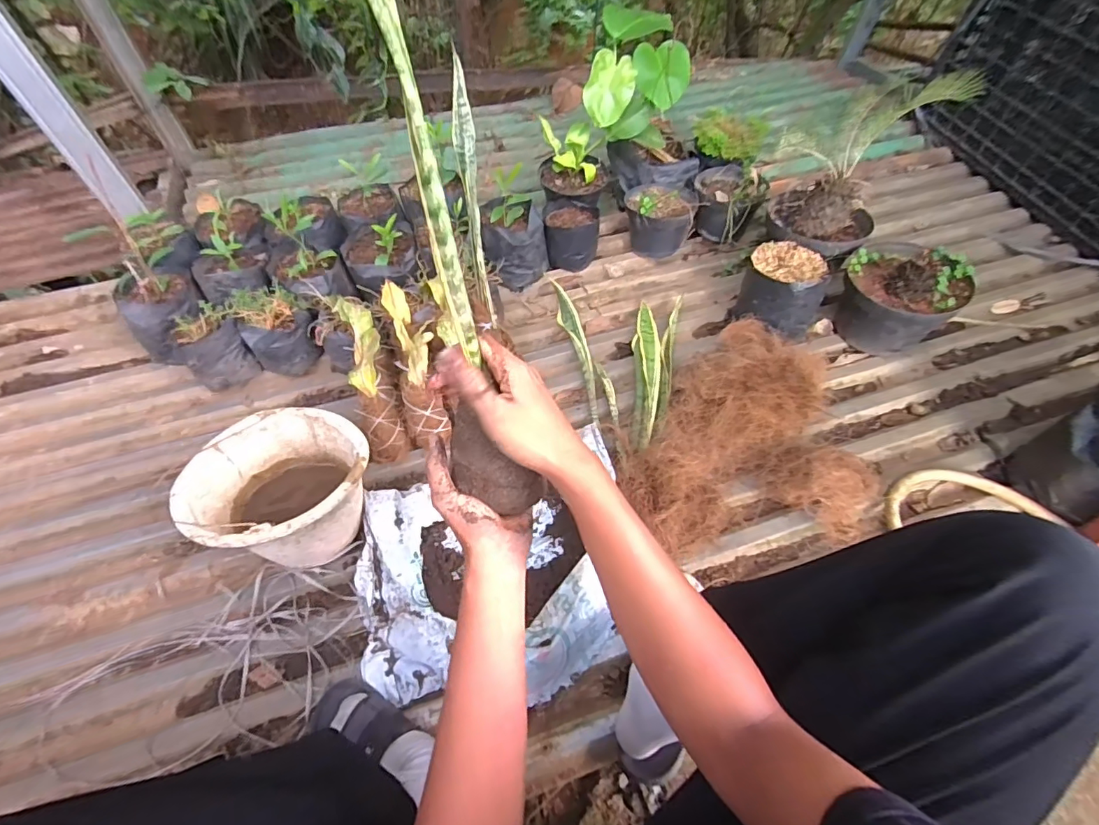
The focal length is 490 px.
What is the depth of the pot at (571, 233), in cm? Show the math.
Opposite edges: (572, 202), (572, 272)
Real span ≈ 16.8 cm
Apparent span = 272 - 202 = 70 px
Distance = focal length × real span / apparent span = 490 × 16.8 / 70 = 117.6 cm
